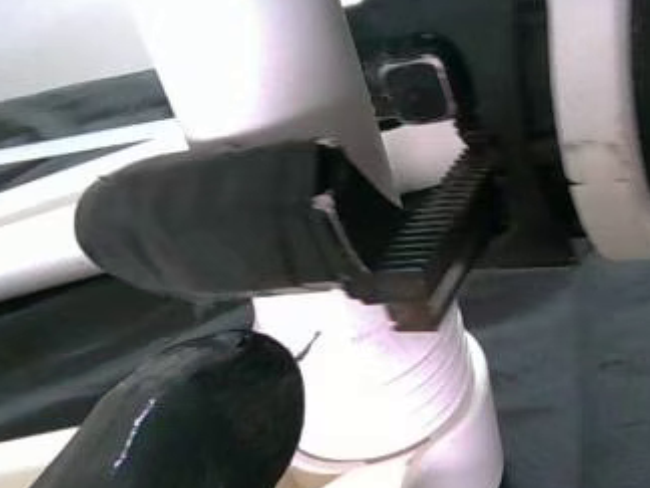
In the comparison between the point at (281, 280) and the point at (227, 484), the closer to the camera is the point at (227, 484).
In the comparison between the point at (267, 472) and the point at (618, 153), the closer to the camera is the point at (267, 472).
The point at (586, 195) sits 4.7 in from the camera.
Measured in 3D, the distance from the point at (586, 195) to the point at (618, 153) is 0.3 in.
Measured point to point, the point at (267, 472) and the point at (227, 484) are 0.5 in apart.
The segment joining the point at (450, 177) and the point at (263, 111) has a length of 1.2 in.
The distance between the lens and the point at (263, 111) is 5.2 in.
